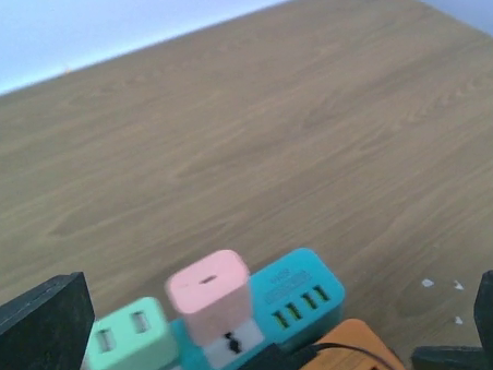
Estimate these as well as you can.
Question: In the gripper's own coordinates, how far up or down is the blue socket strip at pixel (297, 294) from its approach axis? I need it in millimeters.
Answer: 133 mm down.

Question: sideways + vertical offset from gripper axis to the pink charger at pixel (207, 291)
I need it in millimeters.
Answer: 40 mm left, 98 mm down.

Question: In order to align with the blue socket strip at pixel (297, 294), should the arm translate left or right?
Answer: Right.

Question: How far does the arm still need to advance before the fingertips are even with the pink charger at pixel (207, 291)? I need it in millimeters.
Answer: Roughly 103 mm.

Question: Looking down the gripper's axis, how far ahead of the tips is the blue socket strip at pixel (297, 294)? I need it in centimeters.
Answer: Roughly 13.7 cm.

